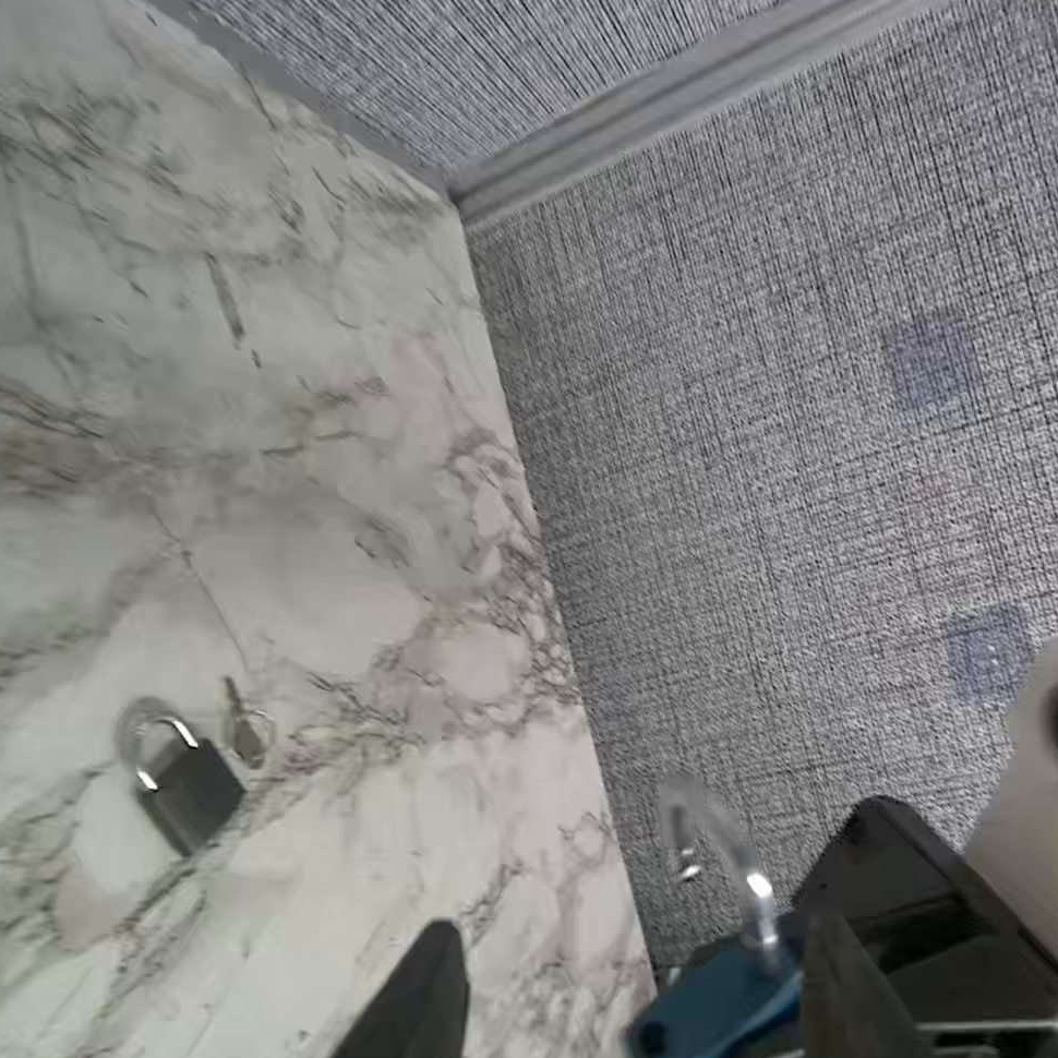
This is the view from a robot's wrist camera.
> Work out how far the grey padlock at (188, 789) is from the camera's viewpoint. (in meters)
Roughly 0.282 meters.
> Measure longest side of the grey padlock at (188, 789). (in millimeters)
Approximately 56 millimeters.
